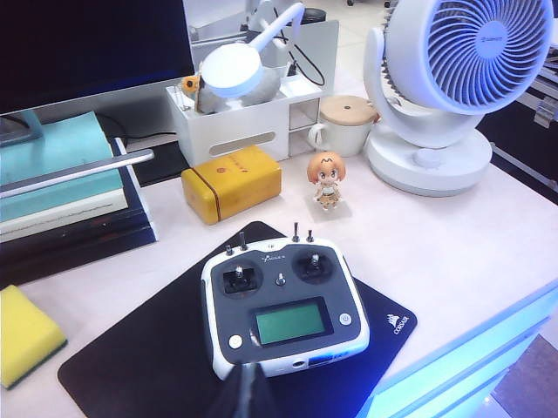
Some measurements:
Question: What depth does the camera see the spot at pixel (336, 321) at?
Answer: Depth: 16.7 in.

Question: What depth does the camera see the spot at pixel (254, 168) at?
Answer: Depth: 24.0 in.

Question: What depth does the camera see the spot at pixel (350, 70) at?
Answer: Depth: 114.9 in.

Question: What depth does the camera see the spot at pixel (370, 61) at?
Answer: Depth: 23.8 in.

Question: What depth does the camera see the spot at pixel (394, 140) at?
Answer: Depth: 26.8 in.

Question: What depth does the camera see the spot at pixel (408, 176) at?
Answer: Depth: 25.2 in.

